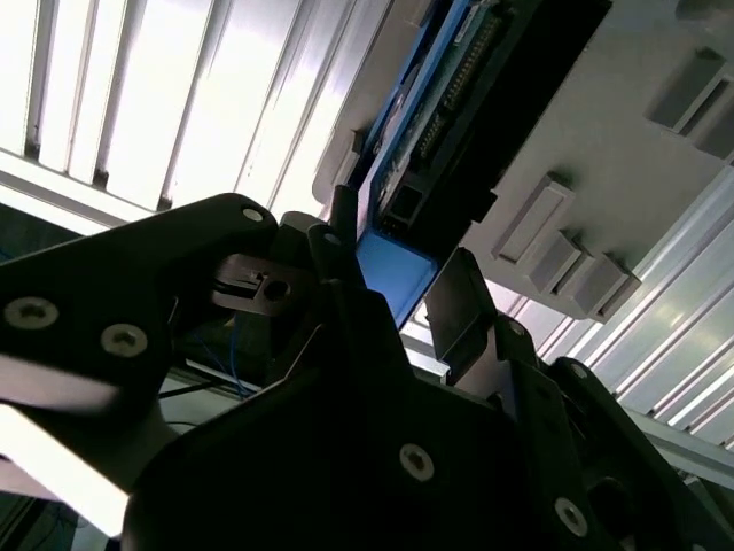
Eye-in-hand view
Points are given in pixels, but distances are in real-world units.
straight-line distance the point at (98,327) to the point at (695,57) = 11.2 inches
which nearer the point at (254,76) or the point at (586,526) = The point at (586,526)
direct distance the point at (57,278)–the point at (254,76) = 8.0 inches
the point at (664,202) observed depth = 10.6 inches
Distance (the point at (664,202), the point at (586,526)) = 10.3 inches
the point at (619,257) observed depth = 11.3 inches
more remote of the point at (695,57) and the point at (98,327) = The point at (695,57)
the point at (57,278) depth = 2.7 inches
